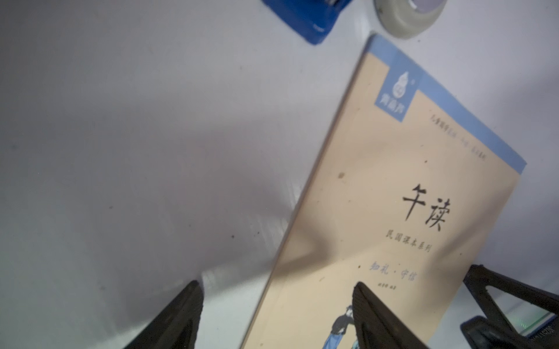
For the TCP to aim directly at the book, the required in-plane correction is 8.1 centimeters to the right and 3.9 centimeters up.
Along the camera's viewing axis, the book is 11.3 centimeters out.
